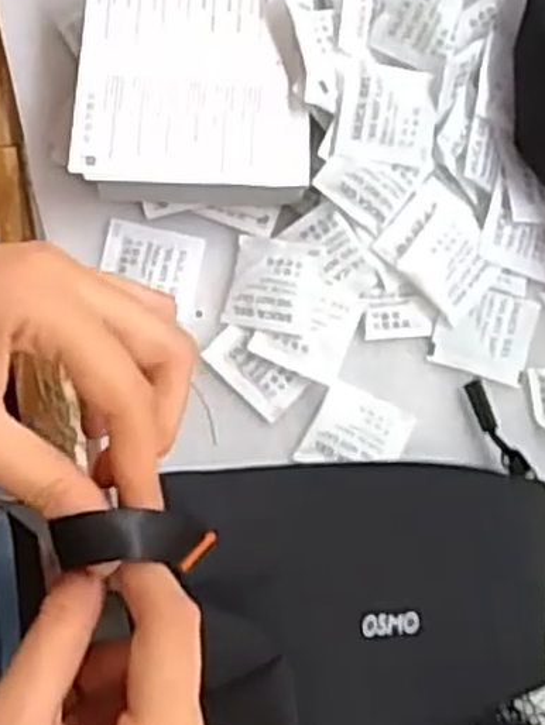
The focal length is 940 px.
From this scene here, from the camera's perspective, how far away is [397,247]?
41.2cm

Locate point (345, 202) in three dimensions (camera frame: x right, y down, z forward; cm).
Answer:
(3.2, -7.1, 40.8)

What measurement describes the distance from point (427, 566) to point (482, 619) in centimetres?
3.3

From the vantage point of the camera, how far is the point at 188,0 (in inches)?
16.15

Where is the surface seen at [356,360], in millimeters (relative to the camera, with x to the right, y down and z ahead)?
(37, -1, 411)

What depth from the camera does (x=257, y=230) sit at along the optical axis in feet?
1.40

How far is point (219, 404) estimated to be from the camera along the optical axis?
1.324 feet

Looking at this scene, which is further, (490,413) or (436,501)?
(490,413)

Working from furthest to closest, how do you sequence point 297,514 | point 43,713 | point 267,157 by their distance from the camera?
point 267,157 > point 297,514 > point 43,713

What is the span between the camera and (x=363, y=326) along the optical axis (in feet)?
1.36

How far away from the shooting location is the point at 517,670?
0.37 metres

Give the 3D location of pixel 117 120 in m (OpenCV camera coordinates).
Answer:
(-0.066, -0.103, 0.394)

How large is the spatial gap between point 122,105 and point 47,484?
0.641 feet

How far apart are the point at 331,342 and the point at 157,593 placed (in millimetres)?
177

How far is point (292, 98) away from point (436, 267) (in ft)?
0.32

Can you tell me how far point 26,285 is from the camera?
0.836ft

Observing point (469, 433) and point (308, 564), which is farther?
point (469, 433)

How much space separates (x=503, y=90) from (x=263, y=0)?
0.12m

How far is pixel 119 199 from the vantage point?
16.42 inches

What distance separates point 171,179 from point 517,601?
0.727ft

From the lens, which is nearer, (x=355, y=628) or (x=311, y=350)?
(x=355, y=628)

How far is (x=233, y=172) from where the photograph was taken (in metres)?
0.39

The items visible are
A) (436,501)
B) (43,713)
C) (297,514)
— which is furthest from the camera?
(436,501)
